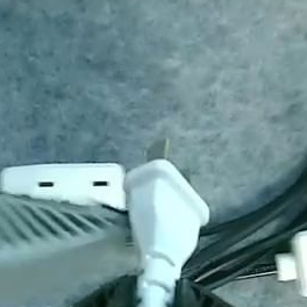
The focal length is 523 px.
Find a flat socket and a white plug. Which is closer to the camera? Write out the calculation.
Flat socket: pixel (63, 183), depth ≈ 21.9 cm
White plug: pixel (162, 215), depth ≈ 13.6 cm
Compare the depths: 13.6 < 21.9
Answer: white plug
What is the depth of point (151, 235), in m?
0.134
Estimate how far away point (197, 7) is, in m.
0.253
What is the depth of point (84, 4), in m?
0.250
